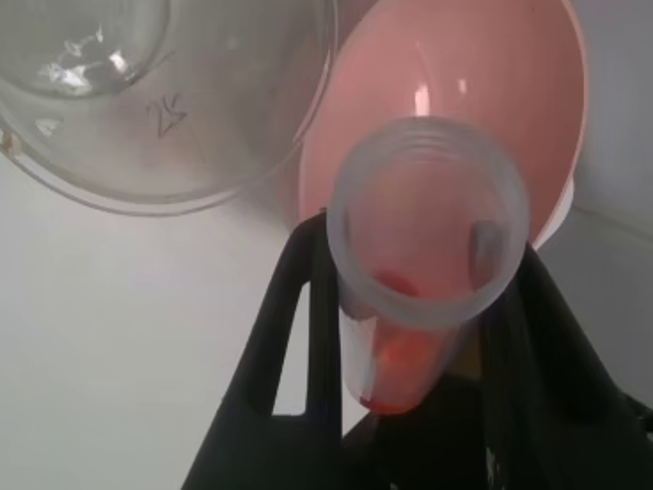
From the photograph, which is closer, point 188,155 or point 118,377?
point 188,155

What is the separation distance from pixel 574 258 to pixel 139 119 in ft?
1.348

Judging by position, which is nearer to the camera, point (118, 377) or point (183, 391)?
point (118, 377)

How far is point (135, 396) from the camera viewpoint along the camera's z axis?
274 millimetres

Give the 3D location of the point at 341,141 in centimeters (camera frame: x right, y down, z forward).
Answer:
(0.7, -4.7, 26.2)

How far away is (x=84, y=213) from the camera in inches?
9.01

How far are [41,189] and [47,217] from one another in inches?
0.45

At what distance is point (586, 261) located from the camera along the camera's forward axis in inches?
19.23

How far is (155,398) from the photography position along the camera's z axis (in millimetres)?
281

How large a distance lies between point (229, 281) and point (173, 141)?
0.074 metres

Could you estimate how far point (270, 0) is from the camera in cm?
23.5

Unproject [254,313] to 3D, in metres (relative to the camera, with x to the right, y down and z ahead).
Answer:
(-0.036, 0.035, 0.293)

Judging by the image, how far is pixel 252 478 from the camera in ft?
0.236

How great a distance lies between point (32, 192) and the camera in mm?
216

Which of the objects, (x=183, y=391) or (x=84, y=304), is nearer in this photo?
(x=84, y=304)

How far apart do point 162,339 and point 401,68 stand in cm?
16.4

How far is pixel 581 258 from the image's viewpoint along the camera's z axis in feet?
1.622
